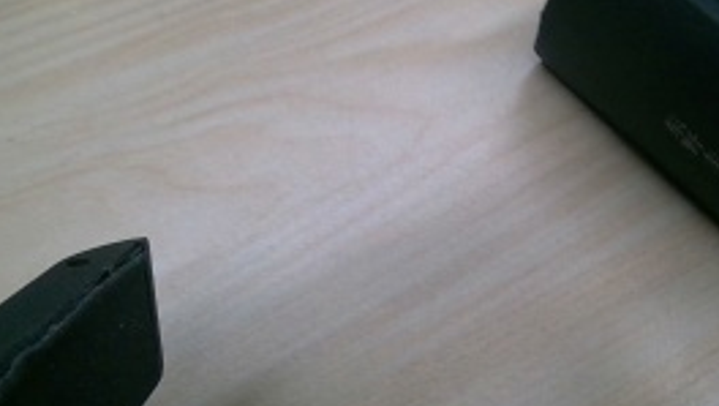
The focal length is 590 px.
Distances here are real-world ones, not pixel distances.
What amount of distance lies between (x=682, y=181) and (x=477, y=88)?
0.050m

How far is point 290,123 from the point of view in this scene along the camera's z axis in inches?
5.49

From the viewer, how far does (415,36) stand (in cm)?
15.0

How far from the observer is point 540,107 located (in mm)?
138

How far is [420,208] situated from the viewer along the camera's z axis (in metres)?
0.128

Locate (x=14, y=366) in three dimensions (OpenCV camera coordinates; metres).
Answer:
(-0.034, 0.016, 0.060)

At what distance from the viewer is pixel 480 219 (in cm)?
12.6

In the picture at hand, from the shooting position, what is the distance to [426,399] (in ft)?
0.359

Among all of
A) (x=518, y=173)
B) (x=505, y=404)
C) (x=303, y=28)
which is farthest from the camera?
(x=303, y=28)

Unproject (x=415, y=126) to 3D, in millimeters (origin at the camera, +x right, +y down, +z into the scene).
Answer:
(13, -18, 137)

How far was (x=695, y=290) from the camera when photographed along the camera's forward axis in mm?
116

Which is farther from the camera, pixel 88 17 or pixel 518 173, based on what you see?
pixel 88 17

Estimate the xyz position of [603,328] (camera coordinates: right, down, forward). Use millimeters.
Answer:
(48, 25, 113)

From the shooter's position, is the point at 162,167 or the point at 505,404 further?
the point at 162,167

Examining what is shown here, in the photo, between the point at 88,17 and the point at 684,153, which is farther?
the point at 88,17

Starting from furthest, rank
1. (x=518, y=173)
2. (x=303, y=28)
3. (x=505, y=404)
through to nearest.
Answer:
(x=303, y=28), (x=518, y=173), (x=505, y=404)

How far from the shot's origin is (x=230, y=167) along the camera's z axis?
0.135 m

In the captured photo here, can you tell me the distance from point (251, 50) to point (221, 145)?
28 millimetres

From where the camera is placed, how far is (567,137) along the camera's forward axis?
0.134 metres

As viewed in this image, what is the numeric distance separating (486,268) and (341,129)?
46mm

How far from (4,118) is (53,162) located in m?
0.019

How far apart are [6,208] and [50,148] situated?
0.054 feet

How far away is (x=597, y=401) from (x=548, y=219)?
38 millimetres
